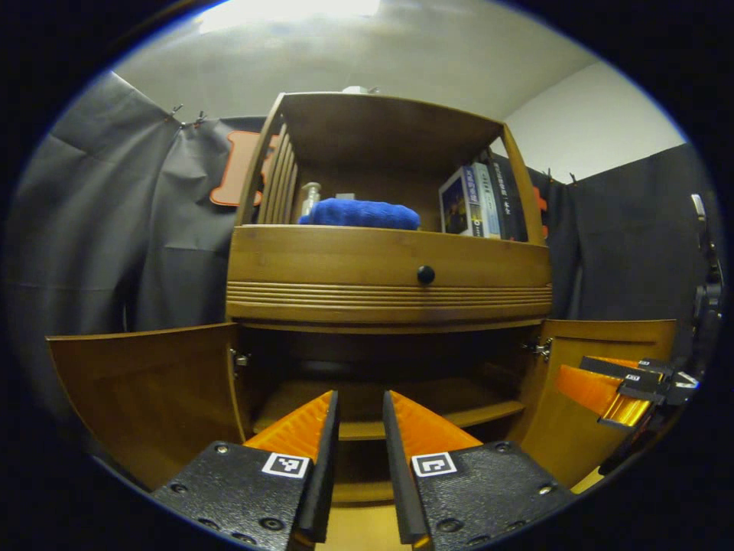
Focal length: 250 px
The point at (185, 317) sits 51.5 centimeters from the camera.
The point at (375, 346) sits 61.8 centimeters from the camera.
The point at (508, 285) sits 33.6 centimeters from the camera.
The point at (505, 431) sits 37.2 centimeters from the camera.
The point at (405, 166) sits 71.5 centimeters from the camera.
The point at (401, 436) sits 8.4 centimeters from the camera.
